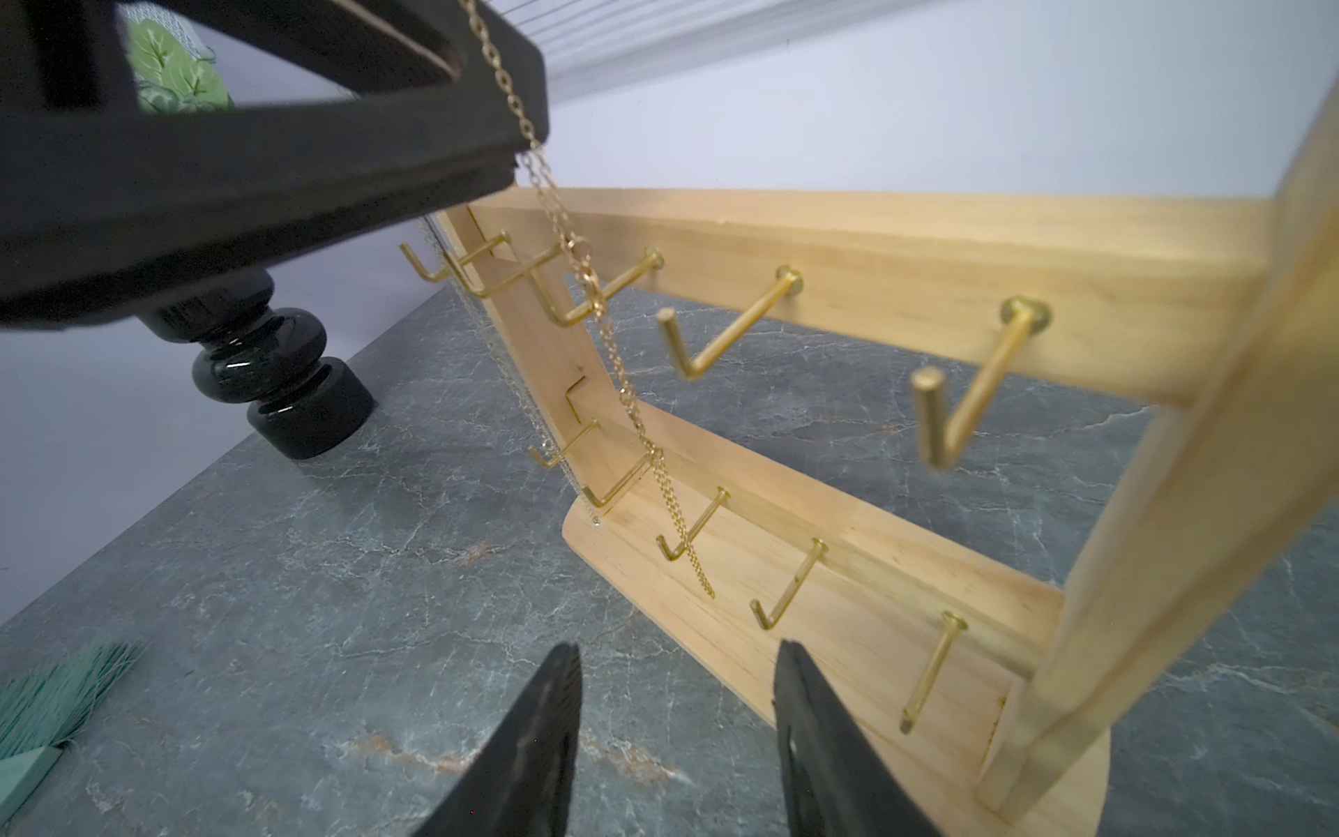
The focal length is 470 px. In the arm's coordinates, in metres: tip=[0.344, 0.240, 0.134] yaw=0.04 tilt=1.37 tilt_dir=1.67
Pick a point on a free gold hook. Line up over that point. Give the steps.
Free gold hook: pixel (1025, 315)
Going straight down, the gripper lands at: (776, 834)
Gap right in the image ≈ 0.067 m
Gap up in the image ≈ 0.017 m
Image right, in the arm's axes = (cos(yaw), sin(yaw)) = (cos(0.04), sin(0.04)) = (0.999, 0.040)
Image up, in the arm's axes = (-sin(yaw), cos(yaw)) = (-0.040, 0.999)
Move = gap right × image right + gap up × image up = 0.067 × (0.999, 0.040) + 0.017 × (-0.040, 0.999) = (0.066, 0.020) m
Target = tip + move = (0.344, 0.240) + (0.066, 0.020) = (0.410, 0.260) m
Length of the move = √(0.066² + 0.020²) = 0.069 m
Lined up before the move (within 0.02 m)? 0.069 ≥ 0.02, so no
